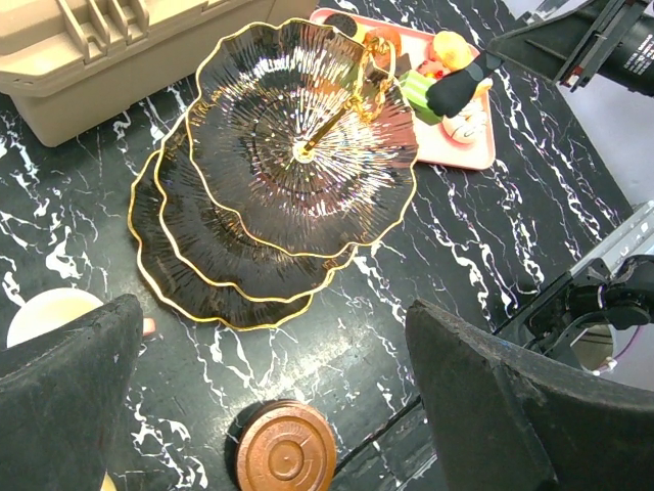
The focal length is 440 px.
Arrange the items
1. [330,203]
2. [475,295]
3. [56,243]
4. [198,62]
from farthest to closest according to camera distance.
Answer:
1. [475,295]
2. [198,62]
3. [56,243]
4. [330,203]

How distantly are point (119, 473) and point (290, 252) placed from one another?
0.33 metres

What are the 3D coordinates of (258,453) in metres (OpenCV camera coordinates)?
(-0.072, 0.216, 0.451)

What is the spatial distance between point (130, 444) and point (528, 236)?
62.9cm

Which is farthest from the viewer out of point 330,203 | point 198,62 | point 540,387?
point 198,62

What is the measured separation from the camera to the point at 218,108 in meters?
0.28

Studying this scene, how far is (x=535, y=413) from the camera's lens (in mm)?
79

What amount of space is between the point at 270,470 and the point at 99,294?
0.26 metres

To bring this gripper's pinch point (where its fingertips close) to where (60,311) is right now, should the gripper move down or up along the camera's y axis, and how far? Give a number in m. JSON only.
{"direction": "down", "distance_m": 0.037}

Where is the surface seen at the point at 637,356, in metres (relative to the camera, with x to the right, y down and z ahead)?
(0.491, 0.177, 0.754)

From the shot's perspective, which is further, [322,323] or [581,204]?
[581,204]

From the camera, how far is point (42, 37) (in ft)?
0.99

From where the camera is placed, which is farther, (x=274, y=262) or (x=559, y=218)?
(x=559, y=218)

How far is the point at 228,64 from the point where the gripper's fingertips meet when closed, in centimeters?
20.3

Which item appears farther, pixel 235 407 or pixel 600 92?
pixel 600 92

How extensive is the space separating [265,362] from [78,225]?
0.857ft

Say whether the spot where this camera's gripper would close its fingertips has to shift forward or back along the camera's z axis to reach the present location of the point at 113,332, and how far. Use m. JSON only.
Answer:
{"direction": "back", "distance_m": 0.030}

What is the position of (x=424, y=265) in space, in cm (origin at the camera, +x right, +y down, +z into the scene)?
(13.3, 2.8, 63.1)

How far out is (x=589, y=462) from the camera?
67 mm

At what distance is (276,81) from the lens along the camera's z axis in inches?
12.00

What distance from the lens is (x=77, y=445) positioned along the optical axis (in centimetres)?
9.6

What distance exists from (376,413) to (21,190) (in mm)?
485

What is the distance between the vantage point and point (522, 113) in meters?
0.78

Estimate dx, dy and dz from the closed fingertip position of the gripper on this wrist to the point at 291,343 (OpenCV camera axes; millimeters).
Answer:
(-25, 98, 380)

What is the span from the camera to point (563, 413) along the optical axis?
72 mm

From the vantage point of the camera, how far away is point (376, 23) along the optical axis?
2.237 ft

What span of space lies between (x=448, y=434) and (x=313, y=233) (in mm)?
188
